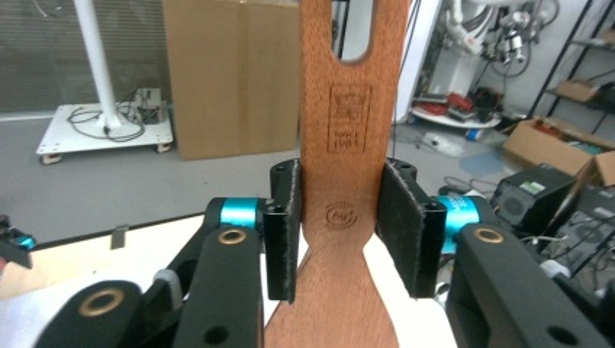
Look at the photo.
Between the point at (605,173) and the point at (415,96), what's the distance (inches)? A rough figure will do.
55
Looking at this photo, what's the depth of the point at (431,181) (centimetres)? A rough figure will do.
204
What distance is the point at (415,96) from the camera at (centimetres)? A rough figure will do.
275
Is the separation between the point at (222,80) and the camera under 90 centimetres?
No
